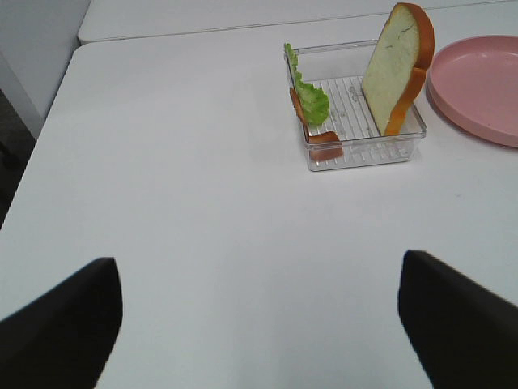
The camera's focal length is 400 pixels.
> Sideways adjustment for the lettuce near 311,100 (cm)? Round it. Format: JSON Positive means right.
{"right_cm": 7}
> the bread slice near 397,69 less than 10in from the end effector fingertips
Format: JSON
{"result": false}
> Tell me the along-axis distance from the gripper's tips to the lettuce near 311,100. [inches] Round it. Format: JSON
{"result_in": 15}
